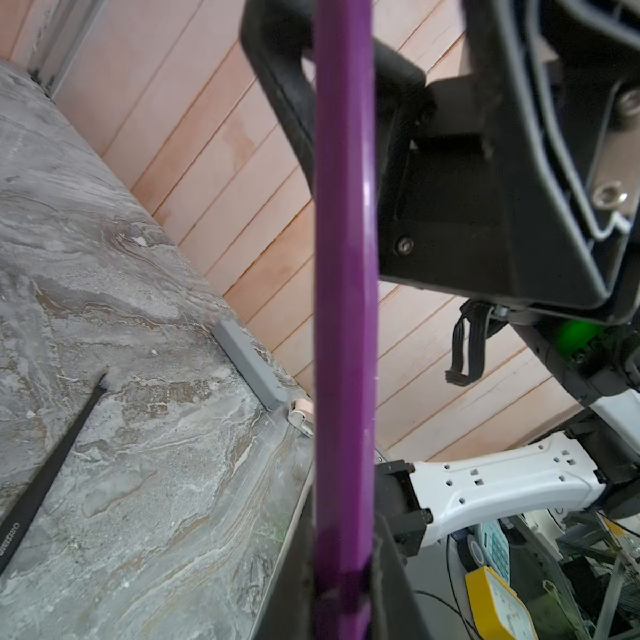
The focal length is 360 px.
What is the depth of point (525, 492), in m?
0.36
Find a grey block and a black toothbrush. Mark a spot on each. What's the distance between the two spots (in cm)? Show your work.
Grey block: at (230, 336), depth ≈ 50.6 cm
Black toothbrush: at (6, 538), depth ≈ 22.6 cm
Gap in the image plane ≈ 12.6 cm
Depth gap = 50.6 − 22.6 = 28.0 cm
Straight-line distance = √(gap in the image plane² + depth gap²) = √(12.6² + 28.0²) = 30.7 cm
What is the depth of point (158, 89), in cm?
58.1
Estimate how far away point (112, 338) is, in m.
0.38
